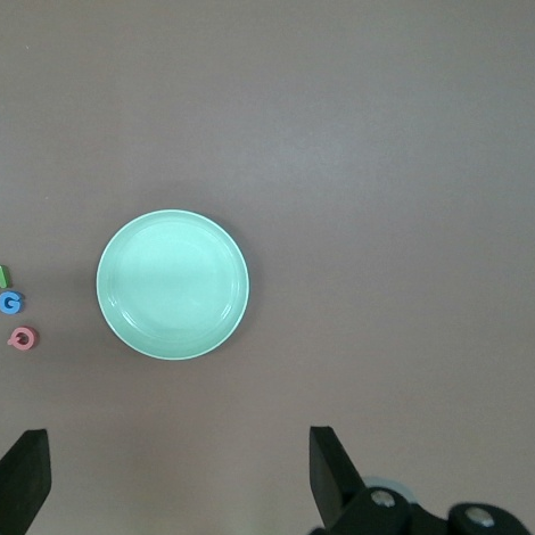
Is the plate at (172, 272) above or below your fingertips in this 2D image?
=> above
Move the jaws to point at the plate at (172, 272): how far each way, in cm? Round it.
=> 3 left, 1 up
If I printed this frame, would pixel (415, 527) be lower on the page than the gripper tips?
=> yes
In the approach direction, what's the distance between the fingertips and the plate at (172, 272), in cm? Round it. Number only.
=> 43
